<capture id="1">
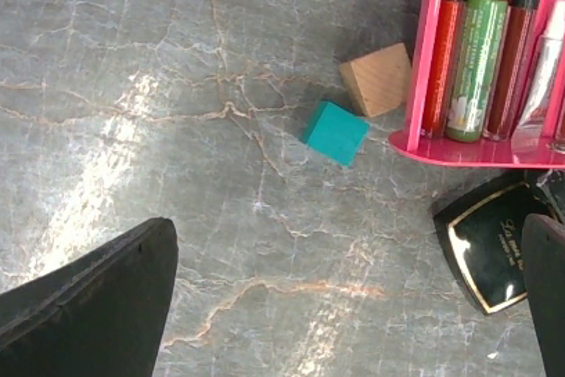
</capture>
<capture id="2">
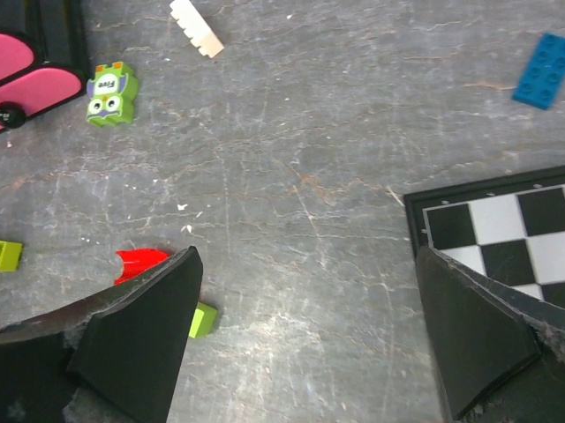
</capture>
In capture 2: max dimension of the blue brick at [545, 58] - 2.7 in
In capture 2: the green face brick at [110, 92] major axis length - 2.9 in
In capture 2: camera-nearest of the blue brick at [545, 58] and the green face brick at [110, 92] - the blue brick
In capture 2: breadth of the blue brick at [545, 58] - 1.2 in
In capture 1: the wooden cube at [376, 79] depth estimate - 11.8 in
